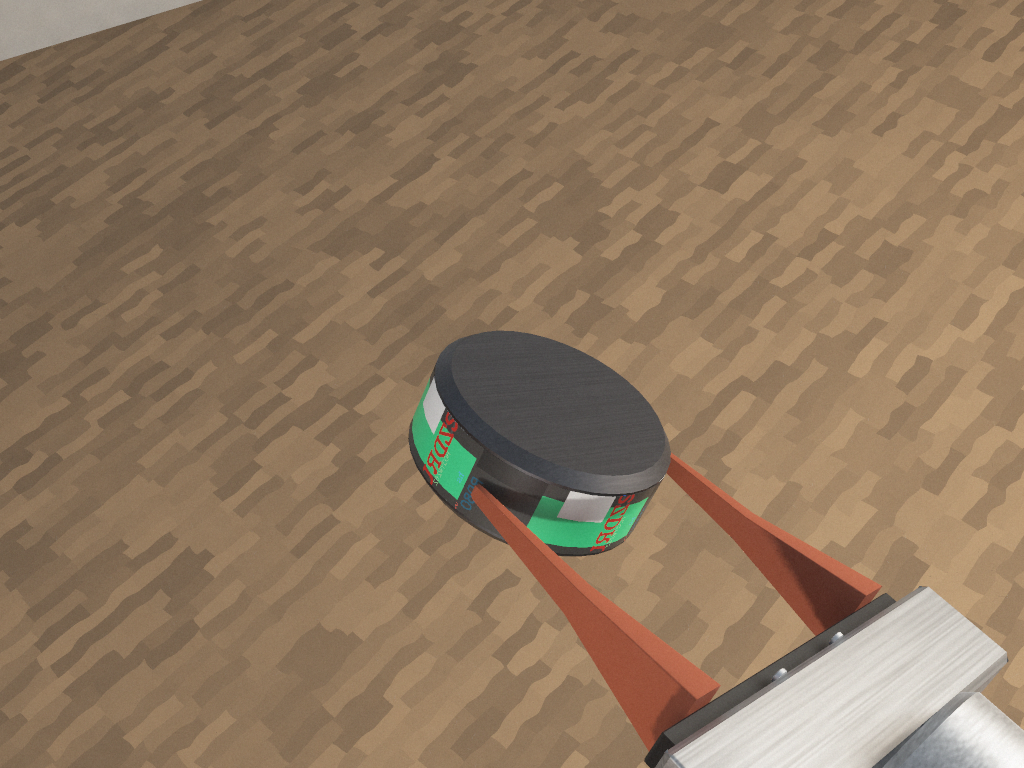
[request] Find the depth of the can at [539, 440].
A: 0.24 m
B: 0.37 m
[reply] B
[request] Camera distance of the point at [955, 651]?
A: 0.37 m
B: 0.25 m
C: 0.17 m
[reply] A
[request] For this photo, is the point at [528, 327] or the point at [545, 365] closer to the camera?
A: the point at [545, 365]
B: the point at [528, 327]
[reply] A
[request] Does the point at [57, 618] sit beyond the 3 m mark from the camera?
A: No
B: Yes
[reply] A
[request] What distance is the point at [560, 758] from the camera at?
A: 1.13 m
B: 1.60 m
C: 0.56 m
D: 0.79 m
[reply] B
[request] Compute the depth of the point at [372, 135] in camera coordinates.
A: 9.69 m
B: 3.99 m
C: 2.56 m
D: 6.22 m
[reply] C
